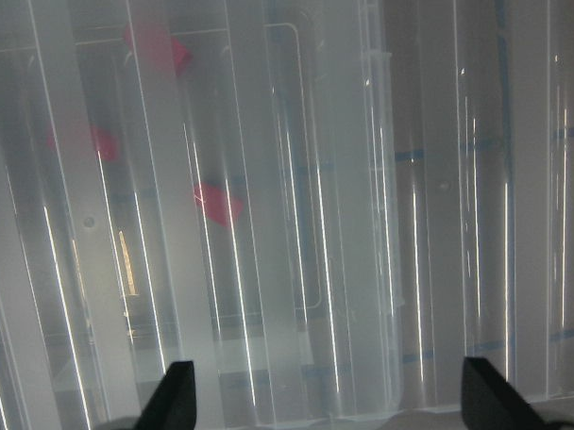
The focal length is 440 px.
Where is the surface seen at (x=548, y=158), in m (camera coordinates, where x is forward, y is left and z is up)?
(0.478, -0.291, 0.063)

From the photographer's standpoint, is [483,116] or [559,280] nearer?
[483,116]

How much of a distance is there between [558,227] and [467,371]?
17.16 inches

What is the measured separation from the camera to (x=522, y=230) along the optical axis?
493 millimetres

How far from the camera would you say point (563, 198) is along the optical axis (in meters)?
0.49

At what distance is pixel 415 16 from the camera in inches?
17.61

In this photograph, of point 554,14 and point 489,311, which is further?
point 489,311

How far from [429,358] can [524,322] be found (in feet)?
0.40

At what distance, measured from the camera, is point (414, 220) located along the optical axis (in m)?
0.49

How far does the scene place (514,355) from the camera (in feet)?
1.71

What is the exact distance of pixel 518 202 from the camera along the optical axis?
1.596 feet

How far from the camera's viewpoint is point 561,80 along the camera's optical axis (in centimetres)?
46.2

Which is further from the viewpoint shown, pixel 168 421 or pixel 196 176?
pixel 196 176

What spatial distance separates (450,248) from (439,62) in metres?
0.20

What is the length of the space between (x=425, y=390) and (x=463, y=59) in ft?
1.26

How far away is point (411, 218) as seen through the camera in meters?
0.49

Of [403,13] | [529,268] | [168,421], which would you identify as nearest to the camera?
[168,421]

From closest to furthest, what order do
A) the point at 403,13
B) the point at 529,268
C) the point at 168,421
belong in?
the point at 168,421 < the point at 403,13 < the point at 529,268

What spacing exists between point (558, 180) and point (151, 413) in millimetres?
510

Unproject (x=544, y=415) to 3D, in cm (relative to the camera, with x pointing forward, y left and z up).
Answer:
(53.4, -31.9, -24.9)

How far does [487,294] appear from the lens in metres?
0.51

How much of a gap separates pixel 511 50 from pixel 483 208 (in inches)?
6.79

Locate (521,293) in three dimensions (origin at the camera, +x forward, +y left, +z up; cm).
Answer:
(50.7, -27.6, -9.3)
